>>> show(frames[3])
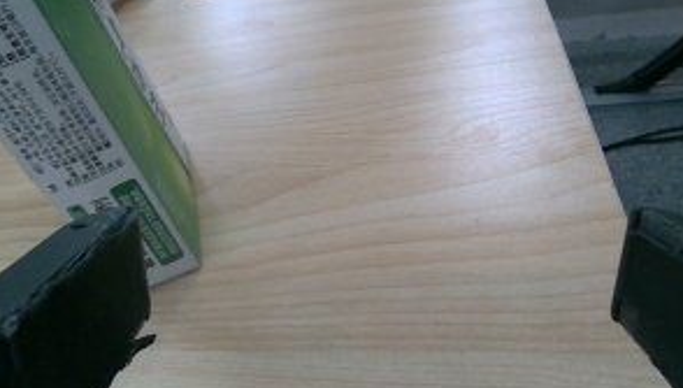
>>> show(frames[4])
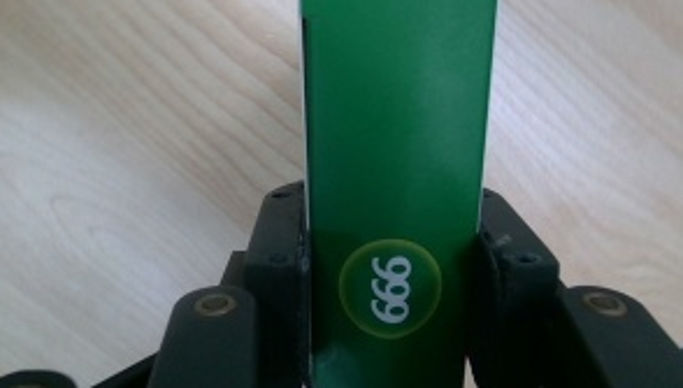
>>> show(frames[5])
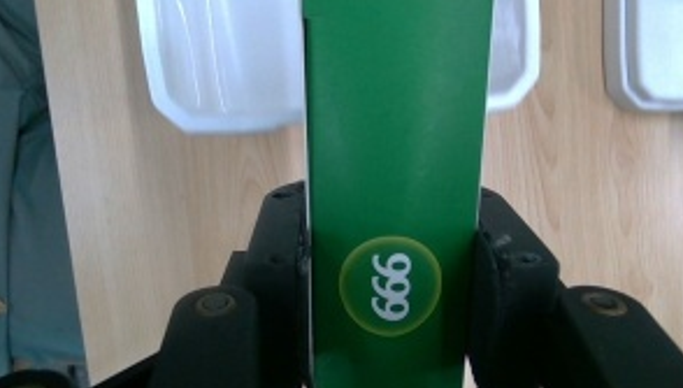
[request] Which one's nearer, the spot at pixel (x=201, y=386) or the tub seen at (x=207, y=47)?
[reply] I'd say the spot at pixel (x=201, y=386).
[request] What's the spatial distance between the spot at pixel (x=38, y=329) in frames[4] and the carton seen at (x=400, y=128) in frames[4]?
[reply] Close to 22.9 cm.
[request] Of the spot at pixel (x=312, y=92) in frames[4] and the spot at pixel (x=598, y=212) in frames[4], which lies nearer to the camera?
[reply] The spot at pixel (x=312, y=92) in frames[4], I think.
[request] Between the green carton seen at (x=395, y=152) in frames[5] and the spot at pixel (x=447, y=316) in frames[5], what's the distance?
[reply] That's roughly 3.1 cm.
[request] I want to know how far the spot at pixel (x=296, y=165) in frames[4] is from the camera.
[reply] Approximately 22.2 cm.
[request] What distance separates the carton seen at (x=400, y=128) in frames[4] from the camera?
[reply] I'd say 8.1 cm.
